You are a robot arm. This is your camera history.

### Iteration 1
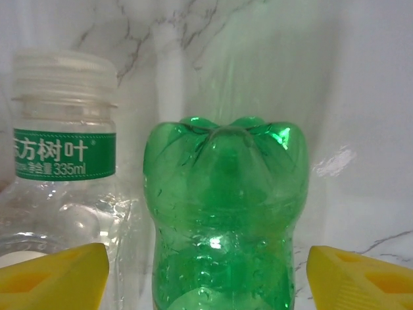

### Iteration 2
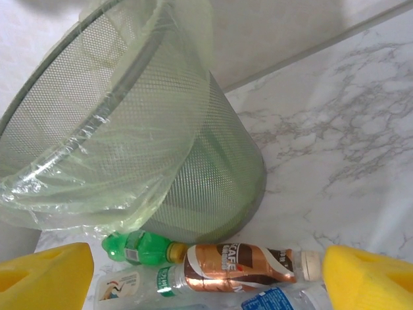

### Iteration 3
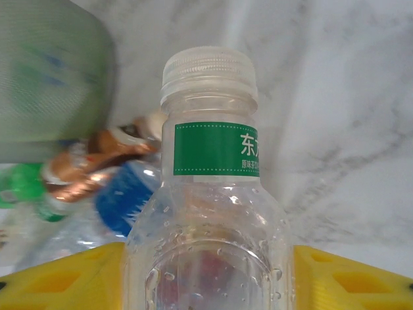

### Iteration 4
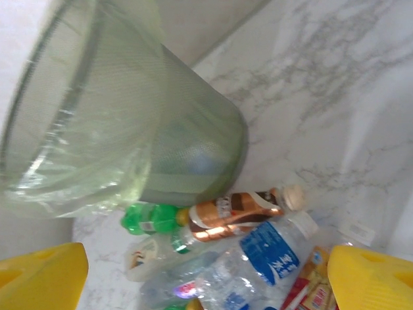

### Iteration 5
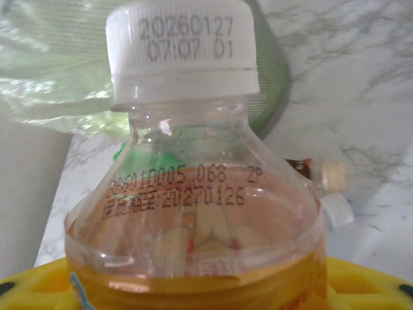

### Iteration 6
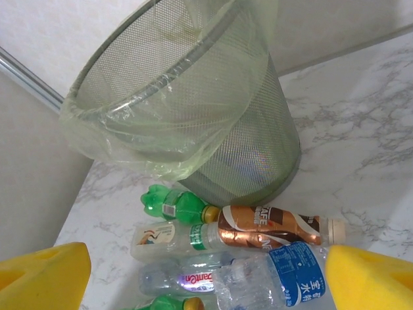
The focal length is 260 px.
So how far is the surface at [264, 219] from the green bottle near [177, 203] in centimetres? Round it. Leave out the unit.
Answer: 16
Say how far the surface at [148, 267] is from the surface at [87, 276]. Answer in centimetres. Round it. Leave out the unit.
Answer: 35
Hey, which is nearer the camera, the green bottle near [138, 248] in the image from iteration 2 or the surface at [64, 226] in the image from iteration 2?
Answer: surface at [64, 226] in the image from iteration 2
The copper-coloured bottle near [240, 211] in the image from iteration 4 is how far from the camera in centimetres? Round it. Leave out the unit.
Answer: 34
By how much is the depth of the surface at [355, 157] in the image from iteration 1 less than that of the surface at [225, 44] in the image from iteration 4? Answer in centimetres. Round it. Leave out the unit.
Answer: 42
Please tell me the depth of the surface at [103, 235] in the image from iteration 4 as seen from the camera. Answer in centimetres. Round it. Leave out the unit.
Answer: 65
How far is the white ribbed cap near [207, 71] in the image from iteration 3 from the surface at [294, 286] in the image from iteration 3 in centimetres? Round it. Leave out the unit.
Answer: 8
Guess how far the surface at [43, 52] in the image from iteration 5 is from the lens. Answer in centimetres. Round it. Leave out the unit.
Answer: 16
